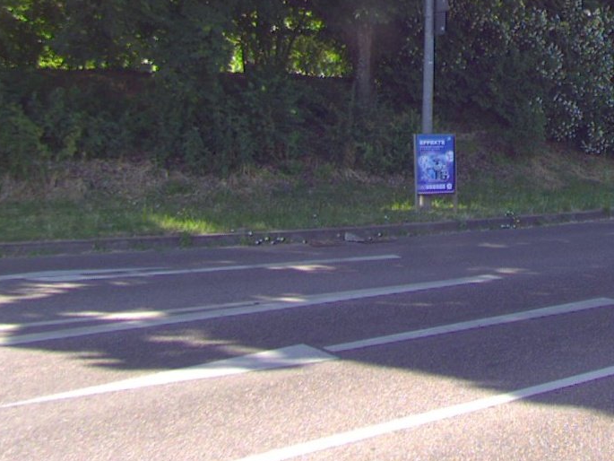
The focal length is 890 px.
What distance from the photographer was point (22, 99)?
51.5 feet

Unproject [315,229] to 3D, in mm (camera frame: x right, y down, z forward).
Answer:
(143, -24, 11910)

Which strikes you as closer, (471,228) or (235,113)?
(471,228)

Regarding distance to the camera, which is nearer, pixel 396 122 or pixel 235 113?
pixel 235 113

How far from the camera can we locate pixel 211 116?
15249 millimetres

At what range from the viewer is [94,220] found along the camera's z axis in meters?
11.7

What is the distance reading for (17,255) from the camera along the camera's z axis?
10.4m

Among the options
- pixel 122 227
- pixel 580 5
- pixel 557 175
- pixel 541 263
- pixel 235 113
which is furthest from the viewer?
pixel 580 5

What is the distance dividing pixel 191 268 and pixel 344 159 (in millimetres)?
6763

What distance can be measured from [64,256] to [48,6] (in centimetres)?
905

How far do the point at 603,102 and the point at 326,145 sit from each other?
7097mm

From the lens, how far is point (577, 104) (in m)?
18.9

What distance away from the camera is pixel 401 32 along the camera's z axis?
19402mm

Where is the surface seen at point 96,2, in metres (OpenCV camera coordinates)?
(-3.20, -3.39, 14.02)

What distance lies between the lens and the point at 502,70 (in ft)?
61.8

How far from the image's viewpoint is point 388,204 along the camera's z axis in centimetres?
1368

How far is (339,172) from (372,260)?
236 inches

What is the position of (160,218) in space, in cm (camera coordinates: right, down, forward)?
(-184, -17, 1201)

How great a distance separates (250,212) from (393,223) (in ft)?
6.51

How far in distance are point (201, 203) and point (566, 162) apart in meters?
8.67

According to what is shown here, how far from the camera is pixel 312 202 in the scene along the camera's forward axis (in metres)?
13.9

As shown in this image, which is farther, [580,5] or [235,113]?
[580,5]

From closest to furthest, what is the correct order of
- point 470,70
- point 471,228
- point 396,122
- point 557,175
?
point 471,228 → point 396,122 → point 557,175 → point 470,70
